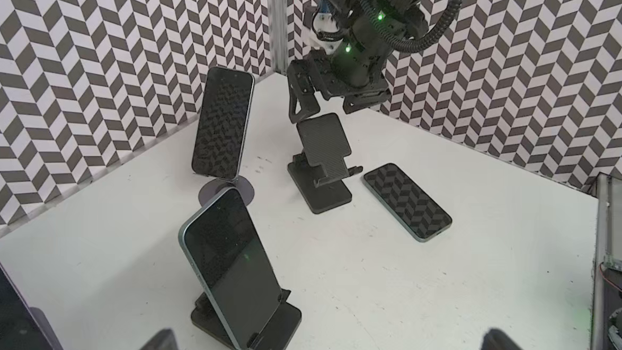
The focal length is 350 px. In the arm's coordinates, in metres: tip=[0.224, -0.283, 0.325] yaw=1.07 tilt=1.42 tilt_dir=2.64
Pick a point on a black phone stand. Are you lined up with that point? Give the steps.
Black phone stand: pixel (268, 344)
Spot straight below the gripper: below the image
Gap right in the image ≈ -0.049 m
Gap up in the image ≈ 0.153 m
Image right, in the arm's axes = (cos(yaw), sin(yaw)) = (cos(1.07), sin(1.07)) = (0.480, 0.877)
Image up, in the arm's axes = (-sin(yaw), cos(yaw)) = (-0.877, 0.480)
Move = gap right × image right + gap up × image up = -0.049 × (0.480, 0.877) + 0.153 × (-0.877, 0.480) = (-0.158, 0.030) m
Target = tip + move = (0.224, -0.283) + (-0.158, 0.030) = (0.066, -0.253) m
Distance to move = √((-0.158)² + 0.030²) = 0.161 m
Lined up (within 0.02 m)? 0.161 ≥ 0.02, so no
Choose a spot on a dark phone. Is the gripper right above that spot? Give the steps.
Dark phone: pixel (229, 84)
Spot straight below the gripper: below the image
Gap right in the image ≈ -0.120 m
Gap up in the image ≈ 0.411 m
Image right, in the arm's axes = (cos(yaw), sin(yaw)) = (cos(1.07), sin(1.07)) = (0.480, 0.877)
Image up, in the arm's axes = (-sin(yaw), cos(yaw)) = (-0.877, 0.480)
Move = gap right × image right + gap up × image up = -0.120 × (0.480, 0.877) + 0.411 × (-0.877, 0.480) = (-0.418, 0.092) m
Target = tip + move = (0.224, -0.283) + (-0.418, 0.092) = (-0.194, -0.191) m
Distance to move = √((-0.418)² + 0.092²) = 0.428 m
Lined up (within 0.02 m)? 0.428 ≥ 0.02, so no
